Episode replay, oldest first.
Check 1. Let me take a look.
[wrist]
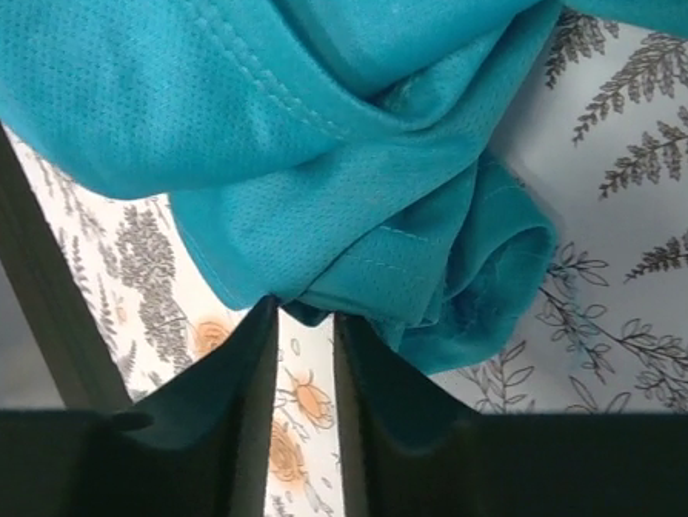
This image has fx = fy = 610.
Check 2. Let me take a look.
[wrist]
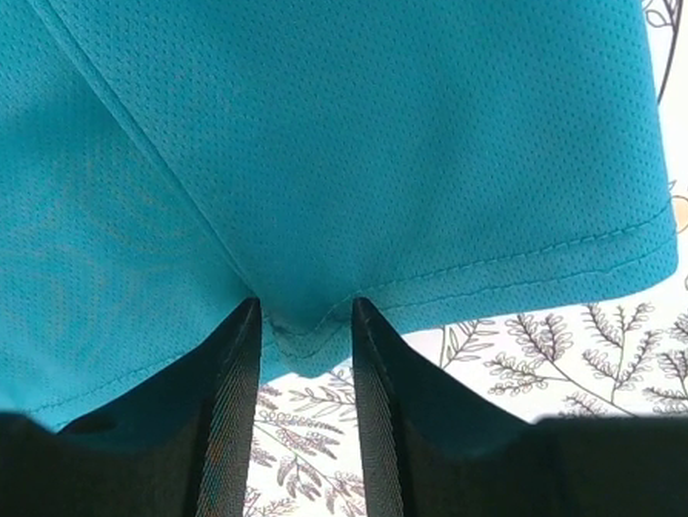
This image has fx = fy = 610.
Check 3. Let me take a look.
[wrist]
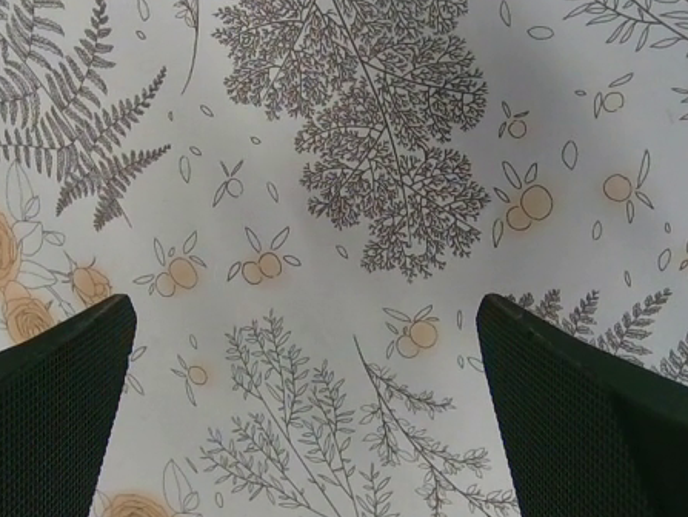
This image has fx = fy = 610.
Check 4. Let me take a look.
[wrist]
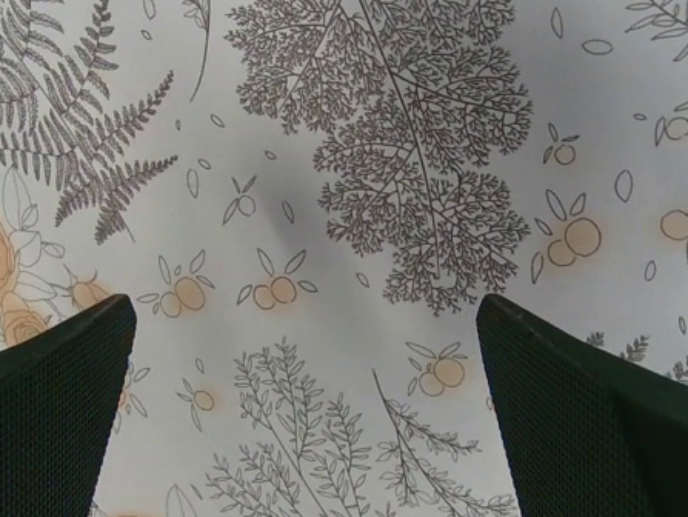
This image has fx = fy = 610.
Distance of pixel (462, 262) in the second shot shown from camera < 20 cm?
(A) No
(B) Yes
(B)
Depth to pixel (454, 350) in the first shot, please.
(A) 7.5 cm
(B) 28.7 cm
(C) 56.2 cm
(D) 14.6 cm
(D)
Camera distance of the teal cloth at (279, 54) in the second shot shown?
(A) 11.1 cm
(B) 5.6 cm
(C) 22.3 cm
(A)
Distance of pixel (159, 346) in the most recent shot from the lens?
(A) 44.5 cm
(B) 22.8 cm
(B)
